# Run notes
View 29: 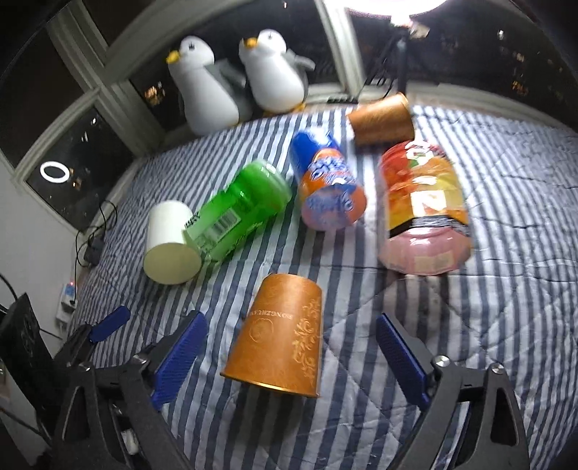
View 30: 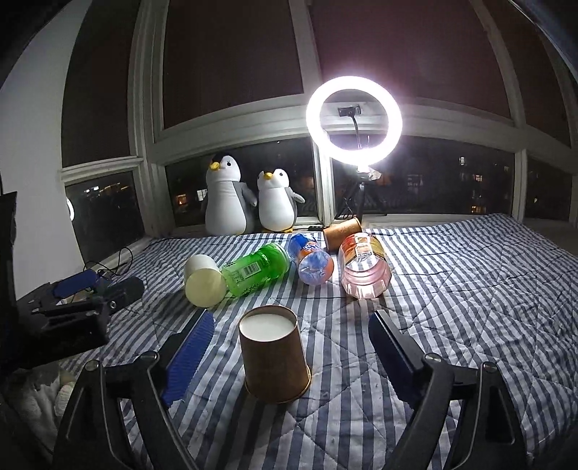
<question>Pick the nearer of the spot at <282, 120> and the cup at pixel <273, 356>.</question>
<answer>The cup at pixel <273, 356> is in front.</answer>
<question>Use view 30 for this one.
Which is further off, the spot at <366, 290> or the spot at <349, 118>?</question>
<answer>The spot at <349, 118> is further away.</answer>
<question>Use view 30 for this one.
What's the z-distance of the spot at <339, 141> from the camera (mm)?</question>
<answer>I'd estimate 642 millimeters.</answer>
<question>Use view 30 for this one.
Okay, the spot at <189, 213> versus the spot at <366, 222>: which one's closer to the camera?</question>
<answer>The nearer one is the spot at <366, 222>.</answer>
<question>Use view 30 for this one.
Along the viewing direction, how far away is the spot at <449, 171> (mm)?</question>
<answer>Somewhere near 631 millimeters.</answer>
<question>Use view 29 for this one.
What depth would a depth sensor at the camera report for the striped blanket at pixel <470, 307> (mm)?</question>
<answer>Looks like 145 millimeters.</answer>
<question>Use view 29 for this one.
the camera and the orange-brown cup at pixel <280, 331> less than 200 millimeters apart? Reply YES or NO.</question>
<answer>YES.</answer>
